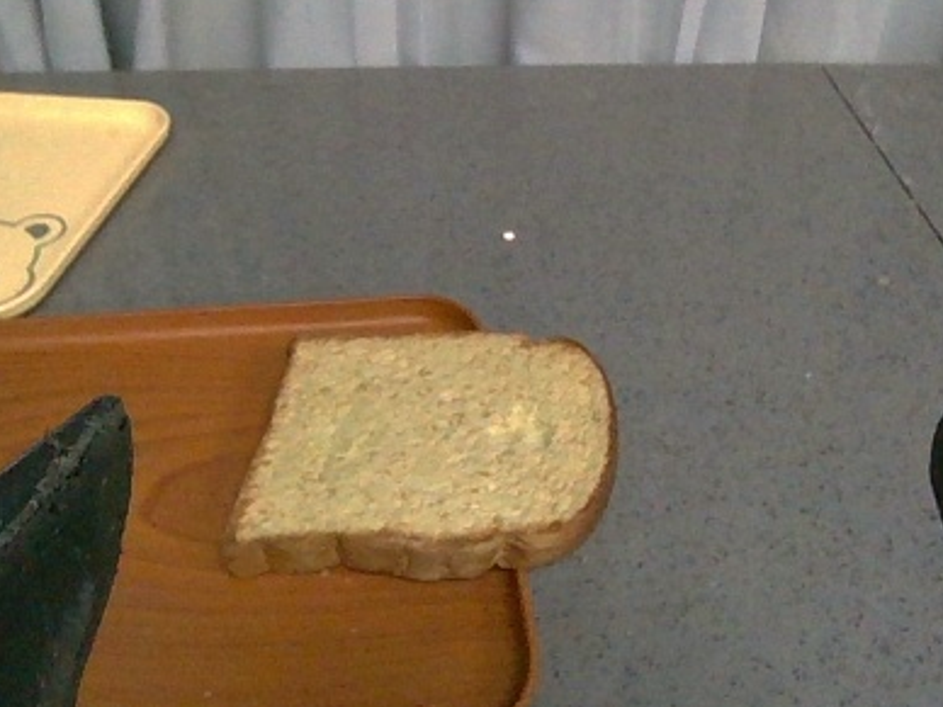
Keeping the oval bread slice located at (421, 455) where it is, which way must the brown wooden tray located at (217, 674) be moved to reach it, right or left?

right

Considering only vertical motion in the image, which direction moves the gripper toward the brown wooden tray located at (217, 674)?

down

Tell me if the oval bread slice located at (421, 455) is up or down from the brown wooden tray located at (217, 674) in this photo.

up

